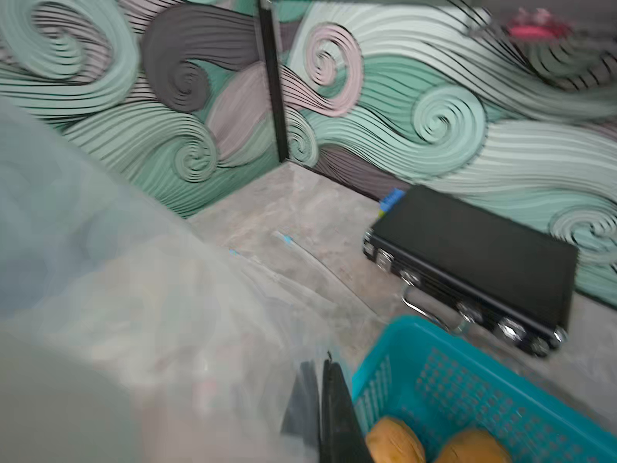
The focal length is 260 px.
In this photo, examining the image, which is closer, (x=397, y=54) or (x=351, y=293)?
(x=351, y=293)

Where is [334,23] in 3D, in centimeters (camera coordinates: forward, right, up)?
(53.8, 5.6, 40.5)

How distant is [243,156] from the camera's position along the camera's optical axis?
0.765m

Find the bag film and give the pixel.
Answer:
(105, 300)

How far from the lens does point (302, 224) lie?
58.7 centimetres

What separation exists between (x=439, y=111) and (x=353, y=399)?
47.8 cm

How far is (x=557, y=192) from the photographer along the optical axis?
0.406m

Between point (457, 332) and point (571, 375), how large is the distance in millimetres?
150

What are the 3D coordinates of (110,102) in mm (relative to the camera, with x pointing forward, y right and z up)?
(495, -362, 220)

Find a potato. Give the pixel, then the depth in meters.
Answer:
(393,441), 0.261 meters

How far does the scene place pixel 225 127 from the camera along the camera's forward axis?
2.240 feet

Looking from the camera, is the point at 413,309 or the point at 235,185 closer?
the point at 413,309

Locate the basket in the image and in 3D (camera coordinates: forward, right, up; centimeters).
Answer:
[466,381], at (27.2, 17.0, -15.1)

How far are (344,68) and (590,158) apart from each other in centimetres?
46.4

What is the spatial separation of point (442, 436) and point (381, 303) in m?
0.178

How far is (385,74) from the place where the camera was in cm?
51.9

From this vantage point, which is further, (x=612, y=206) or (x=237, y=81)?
(x=237, y=81)

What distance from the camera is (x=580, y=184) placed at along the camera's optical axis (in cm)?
38.2

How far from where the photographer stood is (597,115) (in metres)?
0.338

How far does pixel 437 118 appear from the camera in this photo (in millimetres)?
489
